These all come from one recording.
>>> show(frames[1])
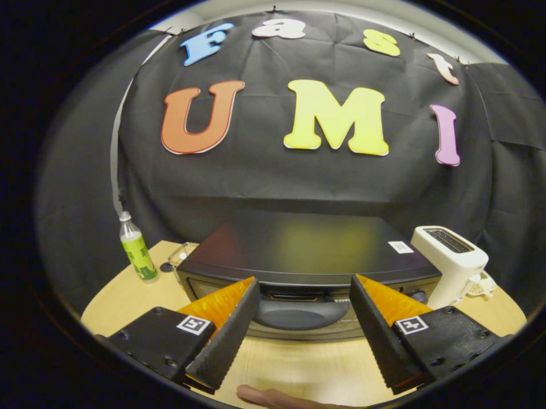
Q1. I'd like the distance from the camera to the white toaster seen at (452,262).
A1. approximately 19.5 cm

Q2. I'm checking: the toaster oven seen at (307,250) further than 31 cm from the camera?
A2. no

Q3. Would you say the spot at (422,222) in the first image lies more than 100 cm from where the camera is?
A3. no

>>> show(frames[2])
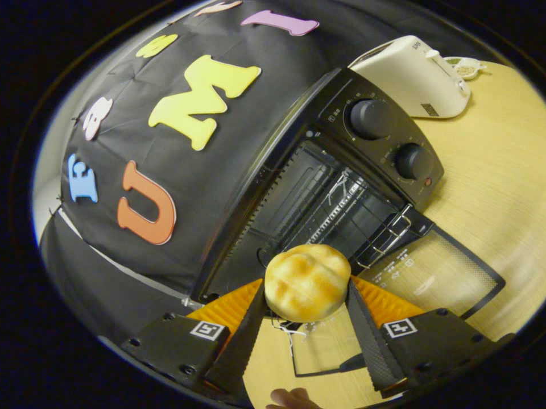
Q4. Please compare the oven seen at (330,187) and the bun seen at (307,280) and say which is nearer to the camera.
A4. the bun

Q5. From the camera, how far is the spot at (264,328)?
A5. approximately 35.2 cm

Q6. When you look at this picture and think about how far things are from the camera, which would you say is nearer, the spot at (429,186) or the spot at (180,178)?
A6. the spot at (429,186)

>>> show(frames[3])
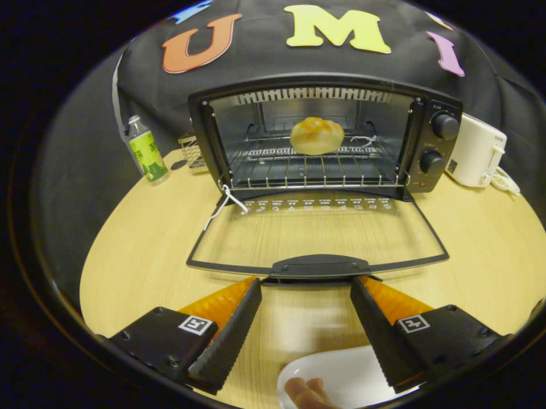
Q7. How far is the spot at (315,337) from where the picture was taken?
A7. approximately 12.3 cm

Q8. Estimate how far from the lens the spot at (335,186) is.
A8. approximately 22.8 cm

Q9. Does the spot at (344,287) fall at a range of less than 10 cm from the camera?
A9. no

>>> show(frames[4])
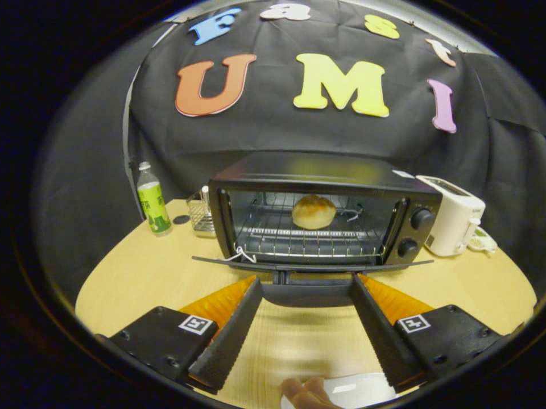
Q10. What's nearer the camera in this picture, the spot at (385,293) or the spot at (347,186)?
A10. the spot at (385,293)

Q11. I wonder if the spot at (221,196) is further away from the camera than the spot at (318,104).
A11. no

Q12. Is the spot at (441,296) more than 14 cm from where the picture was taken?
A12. yes

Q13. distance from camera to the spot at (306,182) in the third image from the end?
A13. approximately 36.6 cm

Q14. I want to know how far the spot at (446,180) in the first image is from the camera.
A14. approximately 48.4 cm

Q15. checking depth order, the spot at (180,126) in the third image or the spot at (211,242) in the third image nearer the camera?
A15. the spot at (211,242) in the third image

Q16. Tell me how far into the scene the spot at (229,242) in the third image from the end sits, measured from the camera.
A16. approximately 16.1 cm

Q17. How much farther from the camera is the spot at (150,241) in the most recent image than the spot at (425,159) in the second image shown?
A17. 28.6 cm

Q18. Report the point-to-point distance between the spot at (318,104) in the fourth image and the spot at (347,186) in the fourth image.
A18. approximately 48.4 cm

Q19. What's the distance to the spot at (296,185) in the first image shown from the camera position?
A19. approximately 54.4 cm

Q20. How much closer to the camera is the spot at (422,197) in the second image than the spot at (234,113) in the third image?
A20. 9.6 cm

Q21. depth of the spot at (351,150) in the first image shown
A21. approximately 52.3 cm

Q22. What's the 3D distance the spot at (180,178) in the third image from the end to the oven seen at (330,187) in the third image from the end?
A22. approximately 48.2 cm

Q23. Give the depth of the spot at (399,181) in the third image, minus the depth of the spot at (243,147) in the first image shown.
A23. -33.5 cm

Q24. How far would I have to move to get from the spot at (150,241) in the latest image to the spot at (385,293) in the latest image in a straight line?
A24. approximately 50.3 cm

